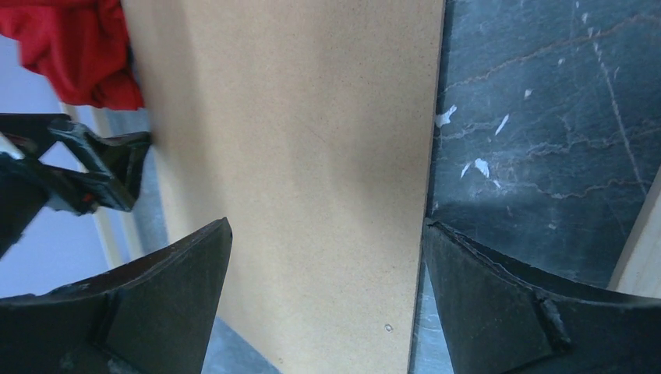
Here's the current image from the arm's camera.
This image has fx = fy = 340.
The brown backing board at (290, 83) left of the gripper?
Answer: yes
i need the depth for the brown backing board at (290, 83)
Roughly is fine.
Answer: approximately 188 millimeters
